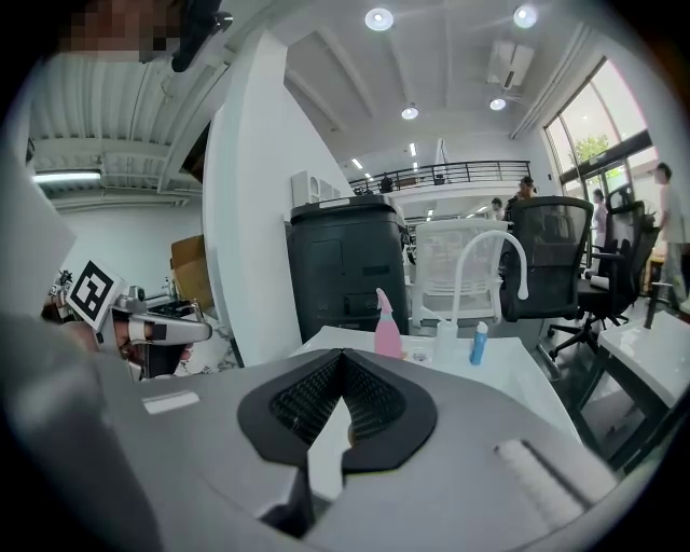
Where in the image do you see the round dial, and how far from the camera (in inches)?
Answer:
Not in frame.
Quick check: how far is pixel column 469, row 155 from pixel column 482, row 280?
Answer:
231.5 inches.
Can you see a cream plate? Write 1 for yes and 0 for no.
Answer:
0
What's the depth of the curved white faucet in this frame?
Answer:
13.6 inches.
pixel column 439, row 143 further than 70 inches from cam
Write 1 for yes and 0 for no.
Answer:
1
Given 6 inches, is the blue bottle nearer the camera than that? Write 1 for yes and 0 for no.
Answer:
0
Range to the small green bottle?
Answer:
Small green bottle not visible.
